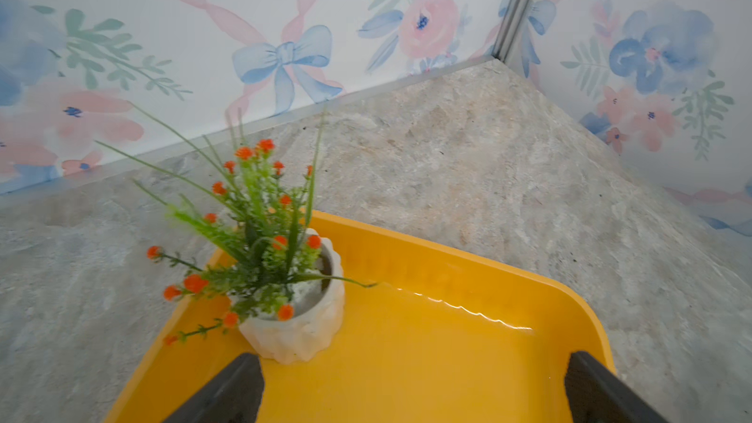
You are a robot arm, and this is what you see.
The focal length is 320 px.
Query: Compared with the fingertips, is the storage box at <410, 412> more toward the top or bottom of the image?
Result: Bottom.
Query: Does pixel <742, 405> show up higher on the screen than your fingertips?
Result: No.
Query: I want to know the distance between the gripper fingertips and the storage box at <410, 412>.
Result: 22.8 cm.
